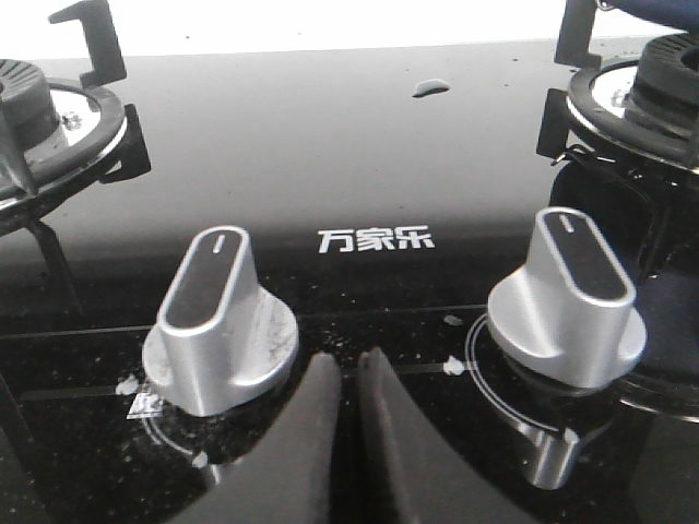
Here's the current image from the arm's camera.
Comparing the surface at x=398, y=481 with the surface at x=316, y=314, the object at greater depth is the surface at x=316, y=314.
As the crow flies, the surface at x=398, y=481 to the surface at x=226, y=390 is 8.0 centimetres.
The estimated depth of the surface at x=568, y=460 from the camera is 14.0 centimetres.
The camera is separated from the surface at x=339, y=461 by 10.8 centimetres.
